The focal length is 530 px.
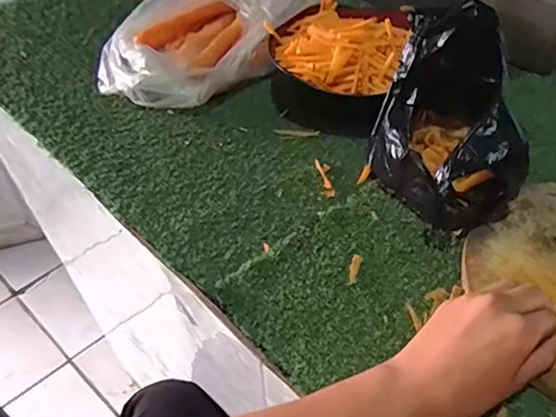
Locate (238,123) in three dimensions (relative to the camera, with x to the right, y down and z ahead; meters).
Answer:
(-0.040, -0.093, 0.597)

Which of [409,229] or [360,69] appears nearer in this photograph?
[409,229]

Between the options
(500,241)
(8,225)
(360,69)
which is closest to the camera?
(500,241)

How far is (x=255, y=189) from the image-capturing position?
0.525 meters

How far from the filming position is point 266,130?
1.939ft

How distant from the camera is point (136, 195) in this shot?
51.5 cm

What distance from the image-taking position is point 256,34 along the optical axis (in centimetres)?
61.8

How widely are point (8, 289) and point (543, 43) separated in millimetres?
1608

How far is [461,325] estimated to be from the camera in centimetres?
34.2

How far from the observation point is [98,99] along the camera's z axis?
2.020 ft

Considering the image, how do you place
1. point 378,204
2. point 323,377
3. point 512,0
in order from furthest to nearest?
point 512,0 > point 378,204 > point 323,377

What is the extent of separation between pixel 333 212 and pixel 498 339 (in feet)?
0.697

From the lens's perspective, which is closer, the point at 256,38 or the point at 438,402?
the point at 438,402

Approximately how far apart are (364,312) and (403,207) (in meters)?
0.132

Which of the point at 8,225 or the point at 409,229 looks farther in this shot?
the point at 8,225

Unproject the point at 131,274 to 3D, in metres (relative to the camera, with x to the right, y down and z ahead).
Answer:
(-0.414, 0.196, 1.598)

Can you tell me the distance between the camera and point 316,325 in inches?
16.17

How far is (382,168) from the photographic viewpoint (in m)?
0.511

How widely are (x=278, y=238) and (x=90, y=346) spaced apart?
4.047ft

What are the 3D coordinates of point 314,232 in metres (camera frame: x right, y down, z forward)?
(0.035, 0.023, 0.480)

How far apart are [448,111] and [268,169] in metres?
0.200

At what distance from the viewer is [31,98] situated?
2.012 feet

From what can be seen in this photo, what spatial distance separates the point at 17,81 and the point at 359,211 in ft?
1.342
